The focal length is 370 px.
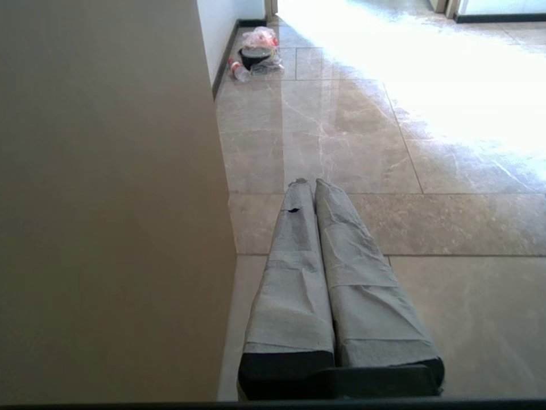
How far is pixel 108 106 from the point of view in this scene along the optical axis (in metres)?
0.31

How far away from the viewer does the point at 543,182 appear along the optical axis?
1136mm

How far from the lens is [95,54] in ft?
0.94

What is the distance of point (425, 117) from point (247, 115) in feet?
2.31

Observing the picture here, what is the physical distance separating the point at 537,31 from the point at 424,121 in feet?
4.29

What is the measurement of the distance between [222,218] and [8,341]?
591mm

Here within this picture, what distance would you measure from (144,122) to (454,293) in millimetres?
791

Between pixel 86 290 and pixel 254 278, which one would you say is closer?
pixel 86 290

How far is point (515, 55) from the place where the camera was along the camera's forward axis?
186.1cm

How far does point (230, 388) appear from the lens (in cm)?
73.5

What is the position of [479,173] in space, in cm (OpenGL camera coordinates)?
(66.5, 9.9, -118.3)

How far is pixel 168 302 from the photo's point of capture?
44.5cm

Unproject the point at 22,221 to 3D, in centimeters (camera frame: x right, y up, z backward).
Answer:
(-13.8, -0.9, -20.7)

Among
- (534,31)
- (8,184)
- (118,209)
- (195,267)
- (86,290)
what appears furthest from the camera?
(534,31)

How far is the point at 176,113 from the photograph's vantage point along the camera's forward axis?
48.7cm

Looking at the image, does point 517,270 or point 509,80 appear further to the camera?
point 509,80

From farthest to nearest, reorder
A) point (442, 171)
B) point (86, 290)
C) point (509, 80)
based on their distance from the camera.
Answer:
point (509, 80)
point (442, 171)
point (86, 290)

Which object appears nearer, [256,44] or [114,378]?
[114,378]

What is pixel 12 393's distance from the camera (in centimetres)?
19.8

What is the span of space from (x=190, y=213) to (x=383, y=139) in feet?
3.25

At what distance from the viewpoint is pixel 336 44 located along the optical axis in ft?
6.72

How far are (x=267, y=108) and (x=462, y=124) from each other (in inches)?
30.08

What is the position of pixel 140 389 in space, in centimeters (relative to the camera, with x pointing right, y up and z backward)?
(-12.9, -18.0, -36.2)
